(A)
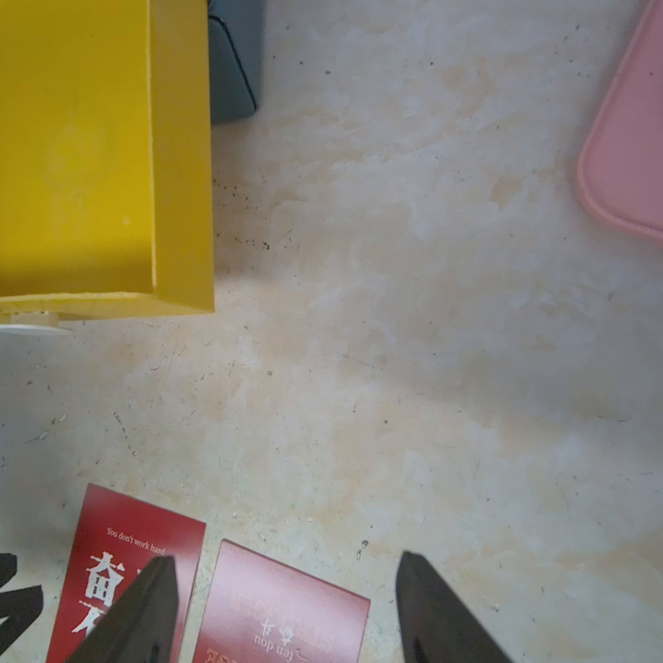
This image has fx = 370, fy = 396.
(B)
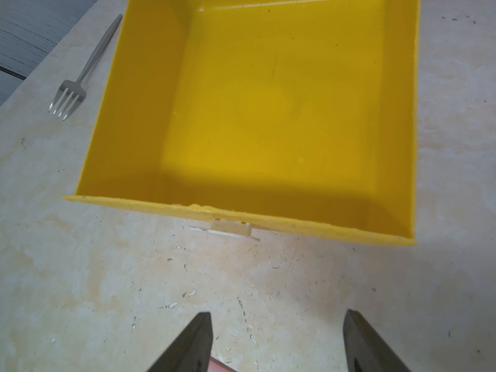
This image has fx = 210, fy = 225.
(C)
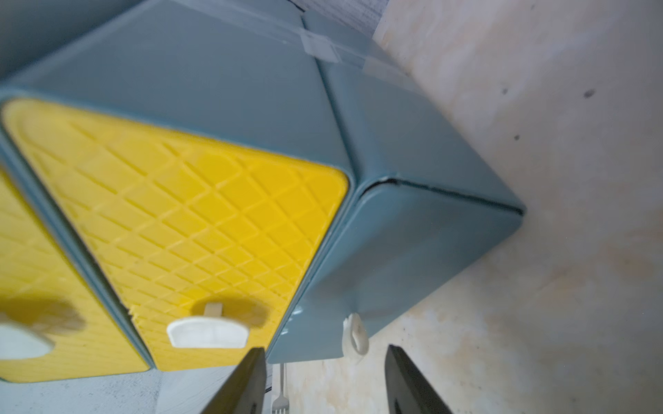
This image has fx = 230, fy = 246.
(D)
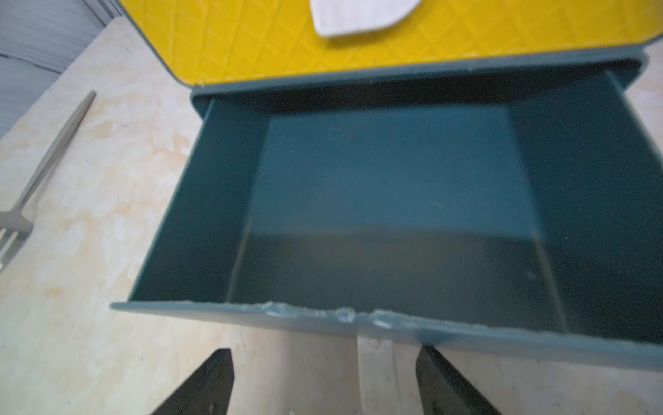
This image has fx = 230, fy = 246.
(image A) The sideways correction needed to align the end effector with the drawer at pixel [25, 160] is 0.165 meters to the left.
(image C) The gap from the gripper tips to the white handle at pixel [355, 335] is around 0.031 meters.
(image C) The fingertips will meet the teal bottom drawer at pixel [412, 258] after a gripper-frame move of 0.036 meters to the right, 0.030 meters up and 0.019 meters forward.
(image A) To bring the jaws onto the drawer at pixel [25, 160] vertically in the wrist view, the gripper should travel 0.084 meters up.
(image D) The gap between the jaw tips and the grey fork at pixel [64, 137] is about 0.354 meters.
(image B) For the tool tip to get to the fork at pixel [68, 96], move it 0.328 meters to the left, 0.074 meters up and 0.286 meters forward.
